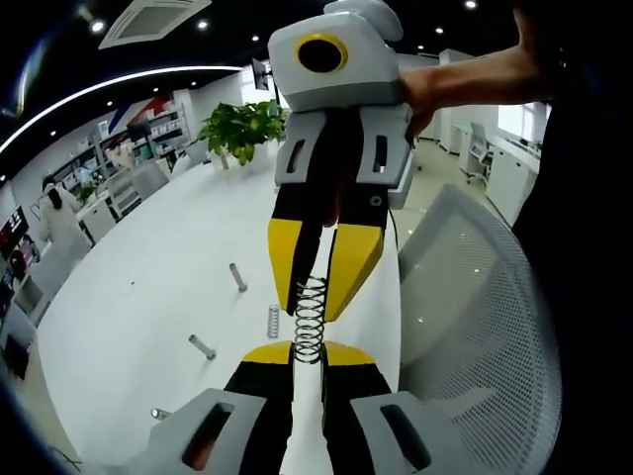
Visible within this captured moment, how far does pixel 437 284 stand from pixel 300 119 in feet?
0.97

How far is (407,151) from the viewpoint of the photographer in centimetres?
9.3

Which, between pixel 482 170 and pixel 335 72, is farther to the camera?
pixel 482 170

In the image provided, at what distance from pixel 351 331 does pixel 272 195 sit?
48.5 centimetres

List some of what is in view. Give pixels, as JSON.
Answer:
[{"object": "mesh chair", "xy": [475, 297]}, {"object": "spring", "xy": [310, 317]}]

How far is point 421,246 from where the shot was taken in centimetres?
33.3

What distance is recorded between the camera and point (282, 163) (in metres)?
0.12

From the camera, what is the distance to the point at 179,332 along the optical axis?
0.919 feet

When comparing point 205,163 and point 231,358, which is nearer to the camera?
point 231,358

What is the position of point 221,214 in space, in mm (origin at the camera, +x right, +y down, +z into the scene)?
(-269, -97, 577)

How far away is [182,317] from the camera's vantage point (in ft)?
1.00

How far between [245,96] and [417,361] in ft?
21.76

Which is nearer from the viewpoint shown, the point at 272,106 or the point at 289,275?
the point at 289,275

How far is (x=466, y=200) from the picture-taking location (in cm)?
23.9

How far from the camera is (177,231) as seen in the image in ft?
1.77

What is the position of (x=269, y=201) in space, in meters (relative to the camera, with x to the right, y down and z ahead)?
(-0.124, -0.134, 0.597)

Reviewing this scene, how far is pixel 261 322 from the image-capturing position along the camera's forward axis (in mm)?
294

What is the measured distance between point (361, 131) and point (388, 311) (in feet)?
0.83
